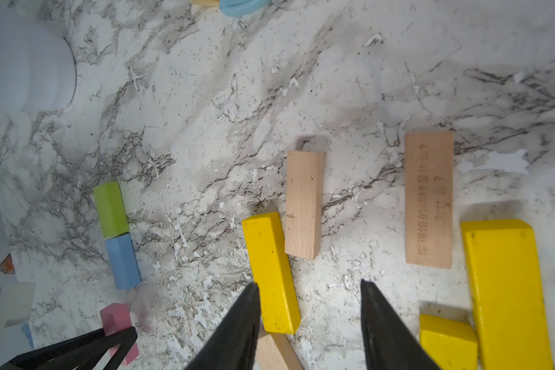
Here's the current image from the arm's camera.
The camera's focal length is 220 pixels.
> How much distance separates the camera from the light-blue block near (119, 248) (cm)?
26.4 cm
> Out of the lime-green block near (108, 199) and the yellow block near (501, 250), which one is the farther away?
the lime-green block
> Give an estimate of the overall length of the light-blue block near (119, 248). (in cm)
6.1 cm
